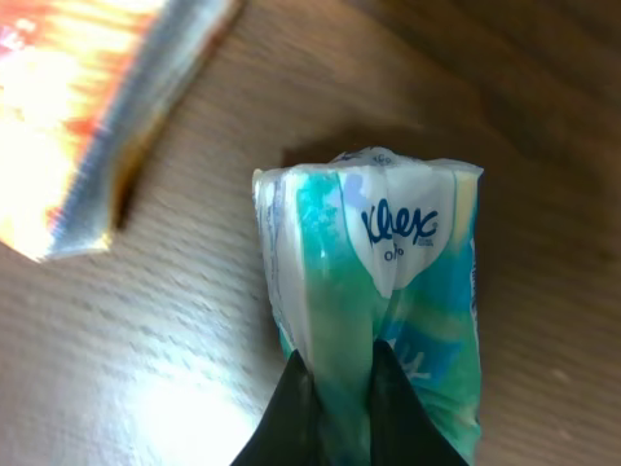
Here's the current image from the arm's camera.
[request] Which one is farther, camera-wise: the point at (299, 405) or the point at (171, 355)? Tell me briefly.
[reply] The point at (171, 355).
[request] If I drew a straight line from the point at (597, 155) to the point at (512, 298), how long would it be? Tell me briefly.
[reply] approx 4.4 cm
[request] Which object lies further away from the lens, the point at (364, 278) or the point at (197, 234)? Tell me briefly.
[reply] The farther one is the point at (197, 234).
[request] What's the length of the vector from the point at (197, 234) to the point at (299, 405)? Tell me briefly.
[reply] Just about 5.7 cm.
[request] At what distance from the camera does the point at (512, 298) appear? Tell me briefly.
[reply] Roughly 11.1 cm.
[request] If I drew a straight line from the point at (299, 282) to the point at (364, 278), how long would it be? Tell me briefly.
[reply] Just about 1.2 cm.
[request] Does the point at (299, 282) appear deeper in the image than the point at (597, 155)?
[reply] No.
